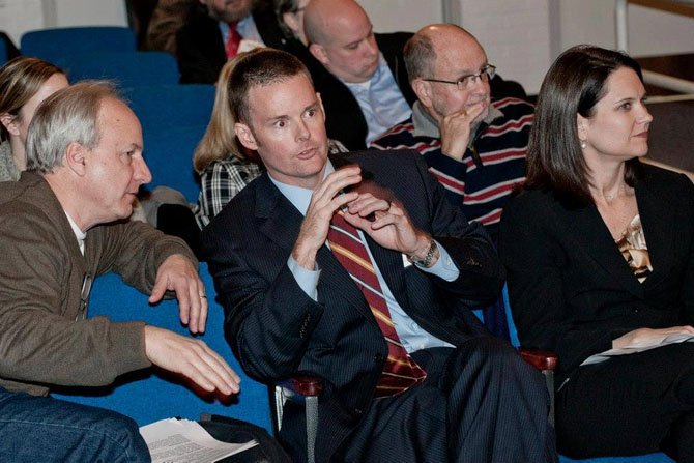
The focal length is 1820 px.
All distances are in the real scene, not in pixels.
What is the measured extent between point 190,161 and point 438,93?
113cm

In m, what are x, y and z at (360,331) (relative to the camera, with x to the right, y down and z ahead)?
(0.03, 0.24, 4.39)

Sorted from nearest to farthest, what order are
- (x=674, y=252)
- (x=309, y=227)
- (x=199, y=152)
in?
(x=309, y=227) → (x=674, y=252) → (x=199, y=152)

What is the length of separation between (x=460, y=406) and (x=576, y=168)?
1.08 metres

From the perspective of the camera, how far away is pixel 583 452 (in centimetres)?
435

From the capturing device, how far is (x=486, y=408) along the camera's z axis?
155 inches

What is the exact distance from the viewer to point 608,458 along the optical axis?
434 cm

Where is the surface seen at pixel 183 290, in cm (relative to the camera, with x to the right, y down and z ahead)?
(-39, 14, 431)

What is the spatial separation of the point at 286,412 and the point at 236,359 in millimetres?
205

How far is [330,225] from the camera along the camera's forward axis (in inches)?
179

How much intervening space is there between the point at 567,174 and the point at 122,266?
1216 millimetres

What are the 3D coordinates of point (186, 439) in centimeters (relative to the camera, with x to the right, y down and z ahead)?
(-36, 46, 406)

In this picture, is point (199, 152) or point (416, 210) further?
point (199, 152)

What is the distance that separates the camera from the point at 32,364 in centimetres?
360

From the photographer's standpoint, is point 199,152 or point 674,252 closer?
point 674,252

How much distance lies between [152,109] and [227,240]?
3043 mm

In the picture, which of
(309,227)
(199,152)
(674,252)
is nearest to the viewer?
(309,227)

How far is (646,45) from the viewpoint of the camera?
39.8ft

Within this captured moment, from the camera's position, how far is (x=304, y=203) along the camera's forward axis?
460 cm

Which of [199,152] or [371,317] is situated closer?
[371,317]

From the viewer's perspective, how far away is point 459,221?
4752 mm

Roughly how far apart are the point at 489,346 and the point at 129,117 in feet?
3.28

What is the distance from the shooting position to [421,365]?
443 cm
